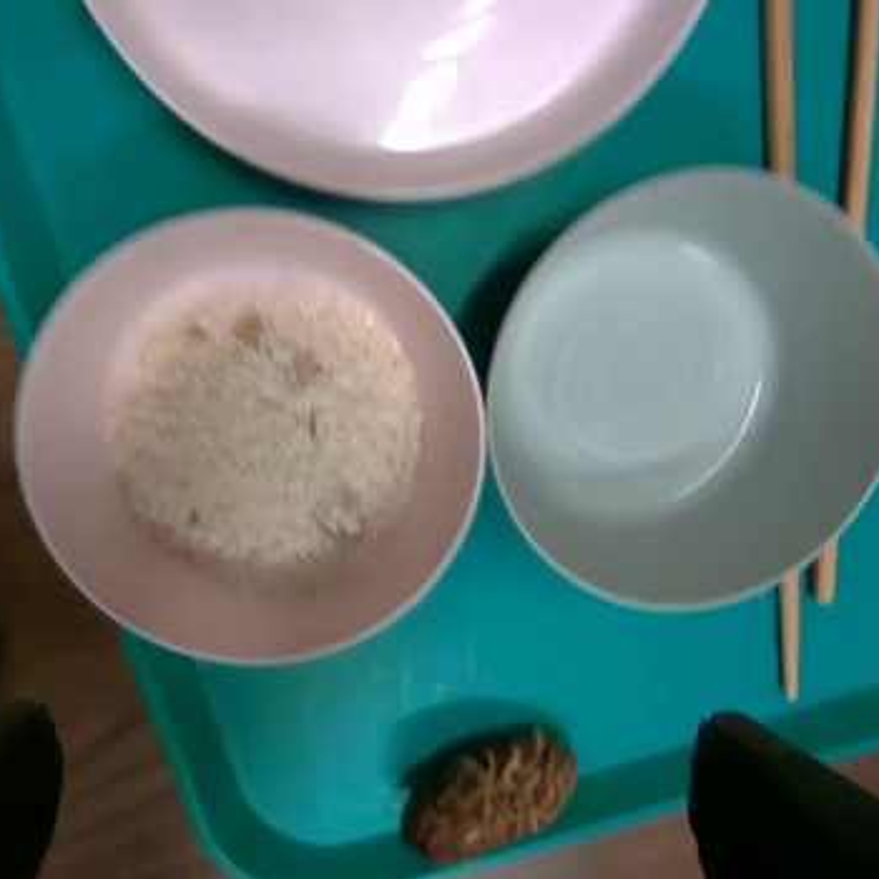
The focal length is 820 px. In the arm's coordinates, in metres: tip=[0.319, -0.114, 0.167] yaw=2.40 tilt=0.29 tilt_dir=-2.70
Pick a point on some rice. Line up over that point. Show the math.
Rice: at (267, 405)
Going straight down, the gripper lands at: (320, 472)
Error right in the picture: about -0.015 m
Error up in the picture: about 0.020 m
Picture right, in the arm's axes = (cos(yaw), sin(yaw)) = (cos(2.40), sin(2.40)) = (-0.737, 0.675)
Picture up, in the arm's axes = (-sin(yaw), cos(yaw)) = (-0.675, -0.737)
Move = error right * picture right + error up * picture up = -0.015 * (-0.737, 0.675) + 0.020 * (-0.675, -0.737) = (-0.002, -0.025) m
Goal = tip + move = (0.319, -0.114) + (-0.002, -0.025) = (0.317, -0.139) m
Distance to move = sqrt((-0.002)^2 + (-0.025)^2) = 0.025 m
Lined up already (within 0.02 m)? 0.025 >= 0.02, so no
